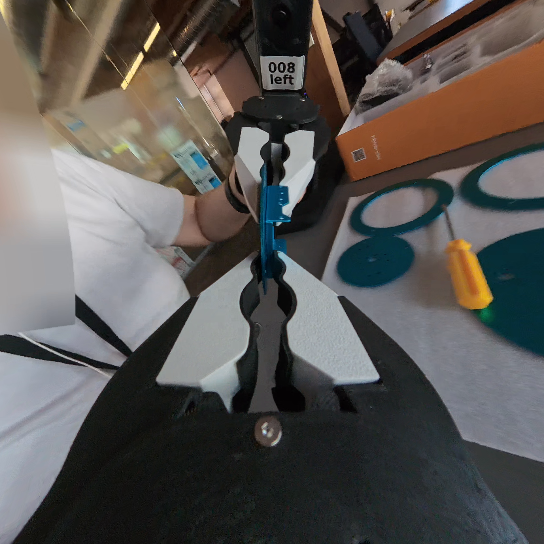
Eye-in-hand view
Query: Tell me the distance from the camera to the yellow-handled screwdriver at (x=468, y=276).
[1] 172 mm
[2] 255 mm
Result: [1]
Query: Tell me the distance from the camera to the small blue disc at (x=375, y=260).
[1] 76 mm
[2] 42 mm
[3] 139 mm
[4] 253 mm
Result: [4]
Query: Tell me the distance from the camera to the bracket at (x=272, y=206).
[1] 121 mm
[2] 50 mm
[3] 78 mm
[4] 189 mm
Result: [1]
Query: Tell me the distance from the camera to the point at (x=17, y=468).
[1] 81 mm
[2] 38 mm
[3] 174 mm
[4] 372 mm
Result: [3]
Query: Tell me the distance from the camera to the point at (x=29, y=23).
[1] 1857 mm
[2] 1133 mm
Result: [1]
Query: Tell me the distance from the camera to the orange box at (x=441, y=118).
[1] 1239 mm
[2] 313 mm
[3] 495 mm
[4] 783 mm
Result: [2]
